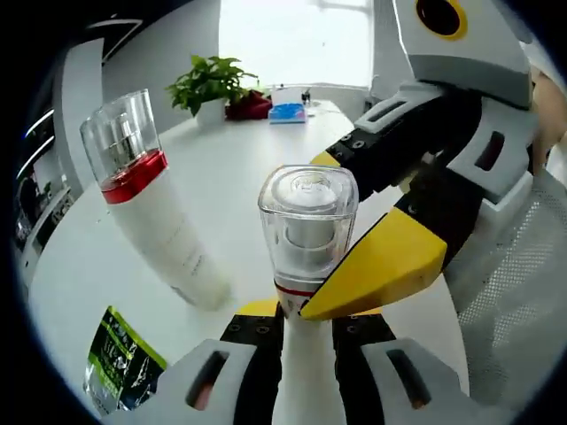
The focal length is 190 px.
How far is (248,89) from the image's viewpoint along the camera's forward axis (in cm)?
69.6

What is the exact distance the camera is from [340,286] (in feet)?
0.170

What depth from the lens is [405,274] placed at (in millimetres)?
41

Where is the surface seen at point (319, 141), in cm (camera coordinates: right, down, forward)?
(4.3, -19.7, 45.0)

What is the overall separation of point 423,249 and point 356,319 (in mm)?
57

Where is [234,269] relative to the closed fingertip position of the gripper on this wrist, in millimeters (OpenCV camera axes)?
(-64, 0, 47)

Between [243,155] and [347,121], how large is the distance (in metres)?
0.473

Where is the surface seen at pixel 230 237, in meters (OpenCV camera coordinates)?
(-0.082, 0.022, 0.204)

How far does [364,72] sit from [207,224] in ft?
7.316

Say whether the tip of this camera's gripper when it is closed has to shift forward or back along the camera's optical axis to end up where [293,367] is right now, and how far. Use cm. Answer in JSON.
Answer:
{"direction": "back", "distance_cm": 2.0}

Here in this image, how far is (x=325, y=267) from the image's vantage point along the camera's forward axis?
2.46 inches

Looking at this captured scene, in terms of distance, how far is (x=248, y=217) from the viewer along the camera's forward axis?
0.230 meters

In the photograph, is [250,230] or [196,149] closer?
[250,230]

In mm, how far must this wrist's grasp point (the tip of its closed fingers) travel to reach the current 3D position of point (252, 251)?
84

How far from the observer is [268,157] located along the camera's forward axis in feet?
1.231

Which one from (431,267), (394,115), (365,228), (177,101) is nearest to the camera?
(431,267)

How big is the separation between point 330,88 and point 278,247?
2.121 meters

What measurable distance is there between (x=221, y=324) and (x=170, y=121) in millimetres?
2678

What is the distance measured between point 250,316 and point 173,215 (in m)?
0.067

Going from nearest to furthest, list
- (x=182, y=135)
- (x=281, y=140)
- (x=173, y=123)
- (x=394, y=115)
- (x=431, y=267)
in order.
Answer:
(x=431, y=267) < (x=394, y=115) < (x=281, y=140) < (x=182, y=135) < (x=173, y=123)

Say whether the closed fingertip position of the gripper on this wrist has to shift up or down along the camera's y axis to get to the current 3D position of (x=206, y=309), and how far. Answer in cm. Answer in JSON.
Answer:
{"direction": "down", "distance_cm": 2.8}

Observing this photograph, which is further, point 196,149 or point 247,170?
point 196,149

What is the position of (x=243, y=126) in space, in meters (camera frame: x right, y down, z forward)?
(-0.228, -0.356, 0.637)

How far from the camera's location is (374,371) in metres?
0.043

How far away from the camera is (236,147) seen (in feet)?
1.446

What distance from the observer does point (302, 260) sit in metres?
0.060

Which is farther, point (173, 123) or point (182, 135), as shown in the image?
point (173, 123)
